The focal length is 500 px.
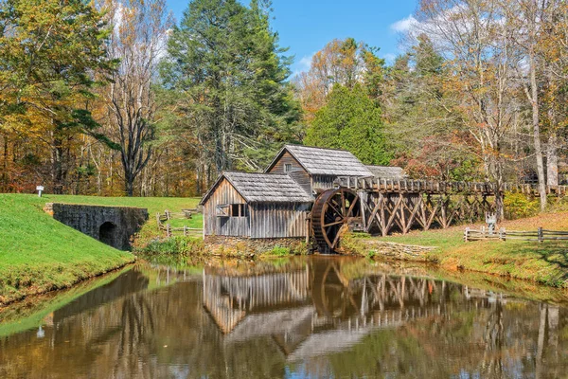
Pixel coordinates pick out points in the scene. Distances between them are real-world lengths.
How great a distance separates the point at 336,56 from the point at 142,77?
2980cm

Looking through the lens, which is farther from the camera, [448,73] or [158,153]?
[158,153]

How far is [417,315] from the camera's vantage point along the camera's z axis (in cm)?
1404

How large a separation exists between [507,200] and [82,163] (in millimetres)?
38778

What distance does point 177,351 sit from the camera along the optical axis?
10859 mm

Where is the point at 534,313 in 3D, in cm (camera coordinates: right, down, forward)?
(689, 340, 1376)

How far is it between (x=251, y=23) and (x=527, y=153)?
26293 millimetres

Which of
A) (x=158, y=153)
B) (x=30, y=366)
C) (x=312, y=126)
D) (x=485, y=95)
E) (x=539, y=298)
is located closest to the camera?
(x=30, y=366)

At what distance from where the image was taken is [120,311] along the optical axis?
1488cm

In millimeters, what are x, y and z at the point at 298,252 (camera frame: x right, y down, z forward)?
(875, 3756, 29844)

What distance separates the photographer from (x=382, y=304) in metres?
15.5

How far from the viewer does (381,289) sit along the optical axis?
58.6 feet

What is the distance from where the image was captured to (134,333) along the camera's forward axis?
12445 mm

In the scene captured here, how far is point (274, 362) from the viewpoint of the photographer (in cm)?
1018

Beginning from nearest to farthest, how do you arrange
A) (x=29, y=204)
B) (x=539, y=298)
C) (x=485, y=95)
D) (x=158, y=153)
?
1. (x=539, y=298)
2. (x=29, y=204)
3. (x=485, y=95)
4. (x=158, y=153)

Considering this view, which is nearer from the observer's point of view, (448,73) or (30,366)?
(30,366)

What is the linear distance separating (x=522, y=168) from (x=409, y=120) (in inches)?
361

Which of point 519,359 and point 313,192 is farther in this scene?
point 313,192

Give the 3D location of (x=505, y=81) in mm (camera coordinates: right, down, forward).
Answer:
(13389, -6480, 30172)

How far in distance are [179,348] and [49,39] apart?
2348 centimetres

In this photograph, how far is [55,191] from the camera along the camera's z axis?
37.0 meters

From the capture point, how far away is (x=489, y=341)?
1140cm

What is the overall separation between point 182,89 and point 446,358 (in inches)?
1459
